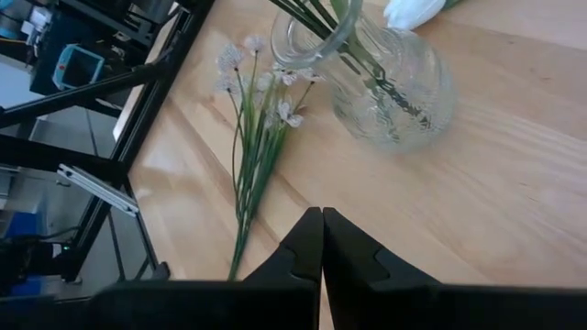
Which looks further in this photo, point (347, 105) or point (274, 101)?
point (274, 101)

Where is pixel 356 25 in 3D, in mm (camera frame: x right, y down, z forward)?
(28, -64, 133)

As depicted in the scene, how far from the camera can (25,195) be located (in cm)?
353.7

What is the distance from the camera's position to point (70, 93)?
18.37 inches

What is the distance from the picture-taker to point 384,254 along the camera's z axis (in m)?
0.069

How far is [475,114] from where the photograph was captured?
20.2cm

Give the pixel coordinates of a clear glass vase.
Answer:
(396, 93)

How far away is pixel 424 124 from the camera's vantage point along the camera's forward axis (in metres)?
0.191

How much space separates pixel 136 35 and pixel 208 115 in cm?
232.0

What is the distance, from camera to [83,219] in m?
0.619

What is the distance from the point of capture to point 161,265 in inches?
16.21

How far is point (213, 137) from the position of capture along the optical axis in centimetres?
41.0

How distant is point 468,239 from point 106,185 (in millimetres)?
558

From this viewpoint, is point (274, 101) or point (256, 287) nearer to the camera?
point (256, 287)

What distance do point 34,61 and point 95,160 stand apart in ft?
7.068

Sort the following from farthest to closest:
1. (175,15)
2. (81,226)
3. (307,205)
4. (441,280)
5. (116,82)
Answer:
(81,226) > (175,15) > (116,82) > (307,205) > (441,280)

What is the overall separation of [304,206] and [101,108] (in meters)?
2.652

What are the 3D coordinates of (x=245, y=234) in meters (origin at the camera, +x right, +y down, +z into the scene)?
(-0.053, 0.072, 0.316)
